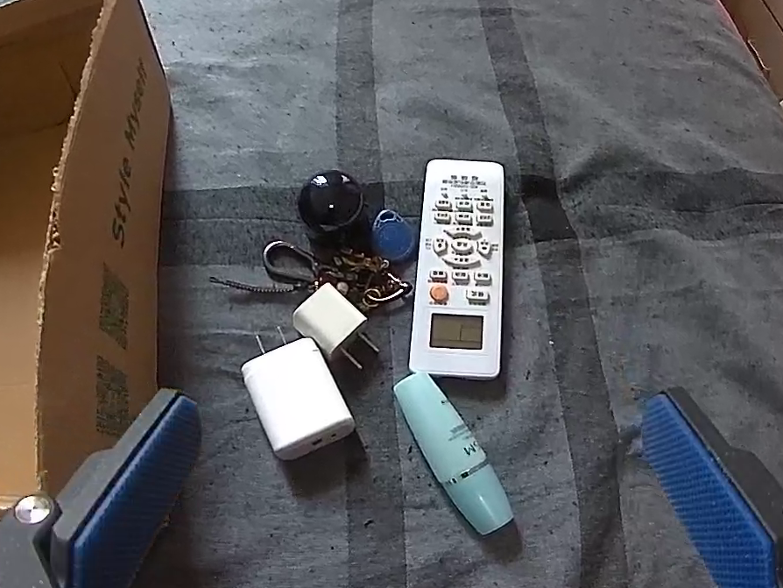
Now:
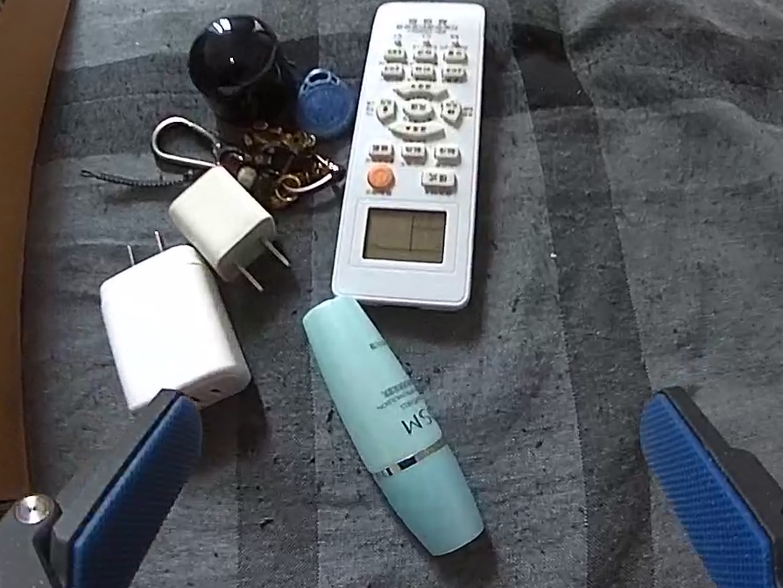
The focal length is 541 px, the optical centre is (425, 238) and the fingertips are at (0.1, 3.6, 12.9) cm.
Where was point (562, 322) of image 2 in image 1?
[558, 385]
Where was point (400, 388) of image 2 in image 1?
[460, 428]
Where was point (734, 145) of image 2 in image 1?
[675, 262]
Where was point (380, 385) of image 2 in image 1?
[448, 426]
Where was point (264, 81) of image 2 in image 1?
[354, 222]
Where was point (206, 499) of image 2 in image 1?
[324, 510]
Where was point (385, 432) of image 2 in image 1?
[452, 456]
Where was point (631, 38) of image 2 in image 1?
[605, 182]
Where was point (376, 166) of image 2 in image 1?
[435, 285]
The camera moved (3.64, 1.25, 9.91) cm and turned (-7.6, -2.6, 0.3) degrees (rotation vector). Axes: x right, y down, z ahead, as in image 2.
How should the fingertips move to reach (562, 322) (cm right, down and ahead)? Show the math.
In image 1: (558, 385)
Lens distortion: too large to triangulate
Depth by eye ≈ 18.1 cm
Right of the camera = (x - centre x) × depth / focal length = (562 - 425) × 18.1 / 541 = 4.6 cm
Down from the camera = (y - centre y) × depth / focal length = (322 - 238) × 18.1 / 541 = 2.8 cm
Offset = (right, down, depth) - fingertips = (4.6, 2.8, 18.1) - (0.1, 3.6, 12.9) = (4.5, -0.8, 5.2) cm
Between the fingers? no
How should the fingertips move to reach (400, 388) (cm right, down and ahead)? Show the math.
In image 1: (460, 428)
Lens distortion: small
Without the rotation = (460, 428) rotated by (7.6, 2.6, -0.3) degrees = (484, 351)
Disparity in x = 484 - 400 = 84 px
Pixels from centre = 484 - 425 = 59 px
Depth = (focal length × move right - pixels from centre × move ahead) / disparity = (541 × 3.64 - 59 × 9.91) / 84 = (1969.24 - 584.69) / 84 = 1384.55 / 84 = 16.5 cm
Right of the camera ≈ -0.8 cm
Down from the camera ≈ 4.7 cm
Offset = (right, down, depth) - fingertips = (-0.8, 4.7, 16.5) - (0.1, 3.6, 12.9) = (-0.9, 1.1, 3.6) cm
Between the fingers? no
